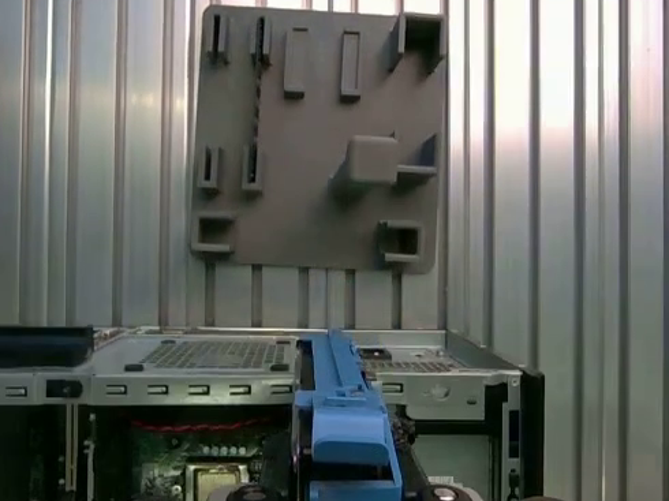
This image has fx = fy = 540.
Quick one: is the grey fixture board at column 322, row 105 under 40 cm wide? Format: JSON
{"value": true}
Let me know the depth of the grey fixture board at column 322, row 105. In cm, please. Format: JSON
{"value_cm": 45.2}
